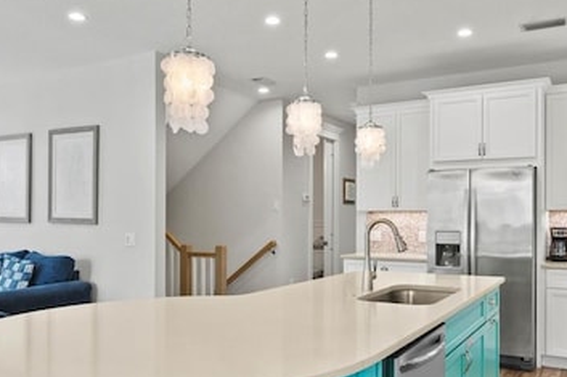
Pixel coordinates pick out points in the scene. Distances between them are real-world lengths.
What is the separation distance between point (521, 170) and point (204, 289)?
10.8 feet

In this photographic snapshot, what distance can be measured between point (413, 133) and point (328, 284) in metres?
2.70

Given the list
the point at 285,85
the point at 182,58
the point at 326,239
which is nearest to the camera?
the point at 182,58

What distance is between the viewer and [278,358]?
146 cm

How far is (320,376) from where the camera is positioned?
51.9 inches

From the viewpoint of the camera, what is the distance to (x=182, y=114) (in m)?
2.33

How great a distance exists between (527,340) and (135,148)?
3850mm

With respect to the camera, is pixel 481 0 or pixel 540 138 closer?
pixel 481 0

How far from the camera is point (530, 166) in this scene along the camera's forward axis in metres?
4.43

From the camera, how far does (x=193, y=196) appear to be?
23.8 feet

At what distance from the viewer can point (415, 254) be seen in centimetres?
540

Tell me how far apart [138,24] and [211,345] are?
10.7 feet

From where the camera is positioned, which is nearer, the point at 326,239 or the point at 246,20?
the point at 246,20

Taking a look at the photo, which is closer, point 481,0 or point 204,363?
point 204,363

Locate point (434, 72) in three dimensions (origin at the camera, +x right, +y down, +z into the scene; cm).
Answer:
(152, -116, 533)

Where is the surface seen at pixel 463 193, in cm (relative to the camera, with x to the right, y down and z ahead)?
(160, 5, 464)

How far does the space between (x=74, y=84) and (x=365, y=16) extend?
10.5 ft

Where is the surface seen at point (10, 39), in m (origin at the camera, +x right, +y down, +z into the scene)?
(-2.28, -1.24, 4.69)

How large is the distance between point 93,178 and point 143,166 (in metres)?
0.68

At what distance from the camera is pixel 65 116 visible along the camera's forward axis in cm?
565

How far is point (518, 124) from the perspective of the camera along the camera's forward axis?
178 inches

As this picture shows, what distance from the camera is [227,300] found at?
2424 millimetres

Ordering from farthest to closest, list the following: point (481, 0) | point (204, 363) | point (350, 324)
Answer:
point (481, 0) > point (350, 324) > point (204, 363)
